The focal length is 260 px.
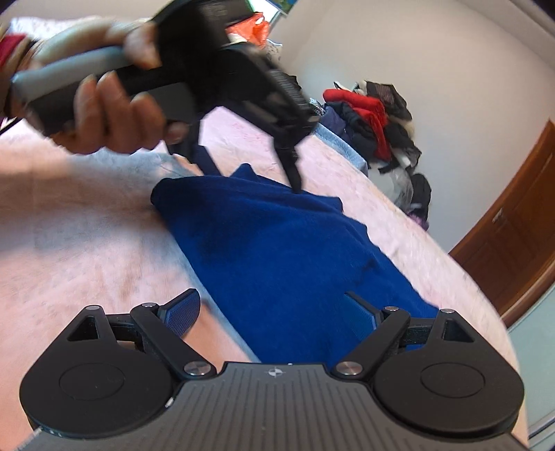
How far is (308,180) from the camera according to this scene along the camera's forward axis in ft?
1.370

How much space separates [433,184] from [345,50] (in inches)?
65.27

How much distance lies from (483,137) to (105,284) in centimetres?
262.6

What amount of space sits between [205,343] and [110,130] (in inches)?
5.48

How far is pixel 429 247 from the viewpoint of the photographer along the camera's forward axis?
0.583 m

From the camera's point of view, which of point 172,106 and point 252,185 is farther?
point 252,185

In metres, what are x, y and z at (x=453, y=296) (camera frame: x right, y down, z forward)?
(0.375, 0.134, 0.432)

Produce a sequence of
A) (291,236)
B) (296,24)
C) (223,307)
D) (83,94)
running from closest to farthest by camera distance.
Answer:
(83,94), (223,307), (291,236), (296,24)

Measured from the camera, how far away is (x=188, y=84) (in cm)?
15.9

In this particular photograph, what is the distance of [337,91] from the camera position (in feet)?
5.928

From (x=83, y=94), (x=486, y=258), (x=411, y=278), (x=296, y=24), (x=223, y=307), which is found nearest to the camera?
(x=83, y=94)

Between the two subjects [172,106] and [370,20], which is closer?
[172,106]

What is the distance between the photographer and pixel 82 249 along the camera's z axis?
0.124 metres

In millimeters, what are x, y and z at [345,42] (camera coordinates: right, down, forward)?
(772, -2037, 2151)

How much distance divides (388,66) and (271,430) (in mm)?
2796

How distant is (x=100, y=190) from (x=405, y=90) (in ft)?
8.549

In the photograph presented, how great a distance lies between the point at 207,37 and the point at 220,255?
151mm

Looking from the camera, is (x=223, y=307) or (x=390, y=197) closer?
(x=223, y=307)

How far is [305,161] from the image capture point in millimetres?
496

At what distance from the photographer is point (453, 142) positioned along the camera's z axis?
181.0cm

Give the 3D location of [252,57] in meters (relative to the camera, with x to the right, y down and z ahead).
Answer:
(-0.013, -0.108, 0.134)

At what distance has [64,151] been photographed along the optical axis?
163 mm

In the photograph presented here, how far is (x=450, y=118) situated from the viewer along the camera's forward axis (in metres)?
1.771
